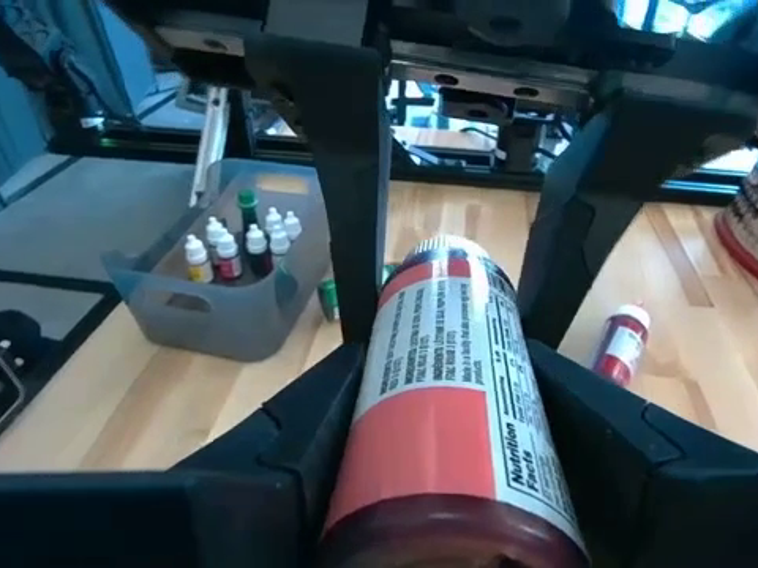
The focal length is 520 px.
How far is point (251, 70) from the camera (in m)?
0.109
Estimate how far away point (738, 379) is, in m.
0.399
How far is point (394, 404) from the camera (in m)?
0.072
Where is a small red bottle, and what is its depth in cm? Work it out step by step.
Position in the image: (621, 341)
Endpoints: (602, 337), (642, 350)
Span in the image = √((642 − 602)² + (350 − 337)²) = 42 px
Physical span ≈ 3.0 cm
Depth = focal length × physical span ÷ span in the image = 520 × 3.0 ÷ 42 = 37.1 cm
